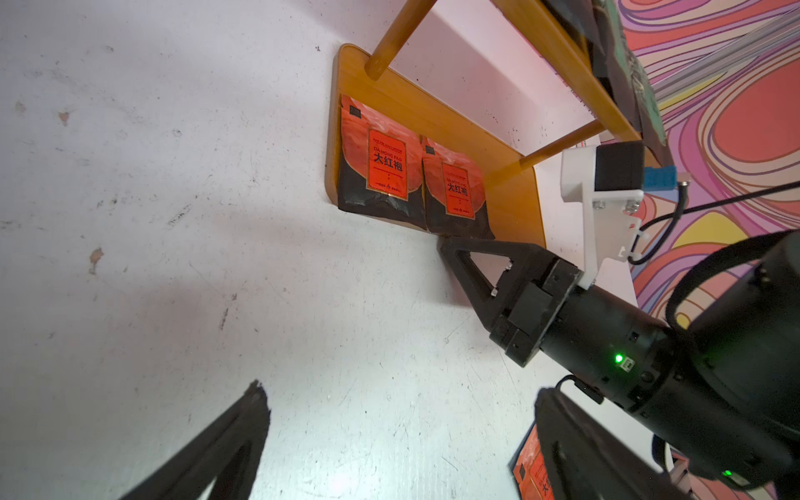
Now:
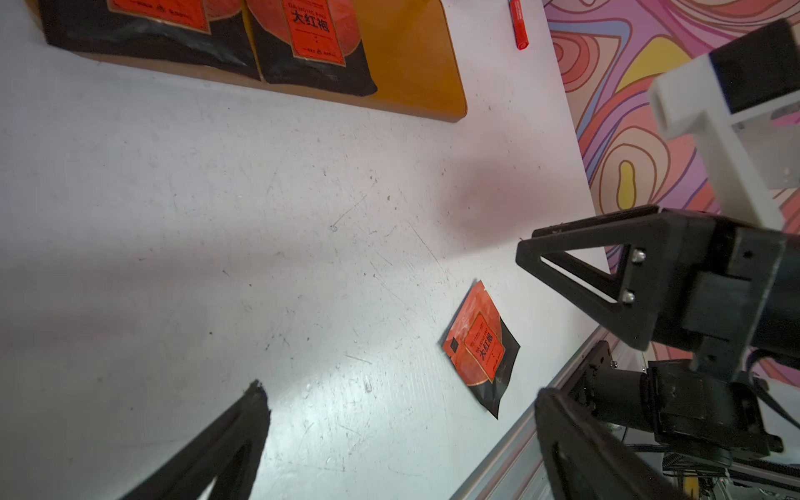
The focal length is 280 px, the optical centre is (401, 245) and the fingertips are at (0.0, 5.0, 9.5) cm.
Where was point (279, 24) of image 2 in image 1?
[440, 192]
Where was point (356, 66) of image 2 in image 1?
[481, 219]
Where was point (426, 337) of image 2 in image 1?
[499, 456]
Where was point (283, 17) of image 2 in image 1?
[443, 187]
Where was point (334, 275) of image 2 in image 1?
[442, 381]
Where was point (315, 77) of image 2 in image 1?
[456, 227]
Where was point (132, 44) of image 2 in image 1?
[371, 207]
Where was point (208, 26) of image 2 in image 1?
[407, 196]
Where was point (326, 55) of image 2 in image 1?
[464, 212]
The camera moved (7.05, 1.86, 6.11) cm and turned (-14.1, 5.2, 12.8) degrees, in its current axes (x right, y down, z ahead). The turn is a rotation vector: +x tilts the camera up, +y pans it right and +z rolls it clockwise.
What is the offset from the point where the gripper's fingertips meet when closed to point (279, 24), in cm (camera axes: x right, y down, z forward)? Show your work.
In image 1: (440, 192)
Lens distortion: small
With the camera's turn undone = (440, 192) rotated by (14.1, -5.2, -12.8) degrees = (395, 111)
Shift in x = 395 - 279 = 116 px
Pixels from centre = 395 - 401 = -6 px
Depth = (focal length * move right - pixels from centre * move ahead) / shift = (280 * 7.05 - (-6) * 6.11) / 116 = (1974 - (-36.66)) / 116 = 2010.66 / 116 = 17.3 cm
Right of the camera ~ -7.6 cm
Down from the camera ~ -12.8 cm
Offset = (right, down, depth) - fingertips = (-7.6, -12.8, 17.3) - (0.0, 5.0, 9.5) = (-7.6, -17.8, 7.8) cm
Would the fingertips close on that exact spot? no
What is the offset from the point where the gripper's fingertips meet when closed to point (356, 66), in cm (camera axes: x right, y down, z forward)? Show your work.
In image 1: (481, 219)
Lens distortion: small
With the camera's turn undone = (481, 219) rotated by (14.1, -5.2, -12.8) degrees = (442, 133)
Shift in x = 442 - 356 = 86 px
Pixels from centre = 442 - 401 = 41 px
Depth = (focal length * move right - pixels from centre * move ahead) / shift = (280 * 7.05 - 41 * 6.11) / 86 = (1974 - 250.51) / 86 = 1723.49 / 86 = 20.0 cm
Right of the camera ~ -3.2 cm
Down from the camera ~ -12.0 cm
Offset = (right, down, depth) - fingertips = (-3.2, -12.0, 20.0) - (0.0, 5.0, 9.5) = (-3.2, -17.0, 10.5) cm
Would the fingertips close on that exact spot? no
